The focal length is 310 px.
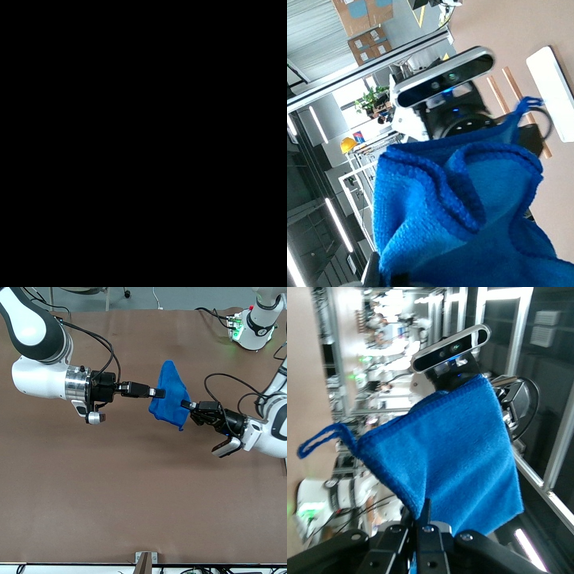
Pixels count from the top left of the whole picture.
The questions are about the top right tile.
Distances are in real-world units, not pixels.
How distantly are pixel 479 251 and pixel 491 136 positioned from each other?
0.063 meters

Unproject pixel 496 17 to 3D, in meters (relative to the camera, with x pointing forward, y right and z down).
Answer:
(0.910, 0.189, -0.361)

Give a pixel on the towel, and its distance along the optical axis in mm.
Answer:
[463, 226], 128 mm

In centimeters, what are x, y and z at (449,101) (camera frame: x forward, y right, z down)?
(30.6, 1.9, -4.2)

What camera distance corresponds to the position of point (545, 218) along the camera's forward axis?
120.6 cm

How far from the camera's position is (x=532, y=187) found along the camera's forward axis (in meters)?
0.163

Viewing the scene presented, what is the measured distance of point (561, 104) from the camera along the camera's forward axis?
77.7 centimetres

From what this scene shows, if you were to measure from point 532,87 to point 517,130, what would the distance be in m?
0.757

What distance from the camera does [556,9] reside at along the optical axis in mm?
669

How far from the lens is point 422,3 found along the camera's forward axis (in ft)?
3.922

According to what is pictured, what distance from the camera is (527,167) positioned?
0.160 m

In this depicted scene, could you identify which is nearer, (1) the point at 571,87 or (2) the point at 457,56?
(2) the point at 457,56

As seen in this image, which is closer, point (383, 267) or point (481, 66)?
point (383, 267)

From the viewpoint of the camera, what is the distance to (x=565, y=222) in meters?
1.055

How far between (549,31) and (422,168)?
0.692m

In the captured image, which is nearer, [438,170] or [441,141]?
[438,170]

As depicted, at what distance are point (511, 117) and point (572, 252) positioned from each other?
1.094 meters

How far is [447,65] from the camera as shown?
0.962ft
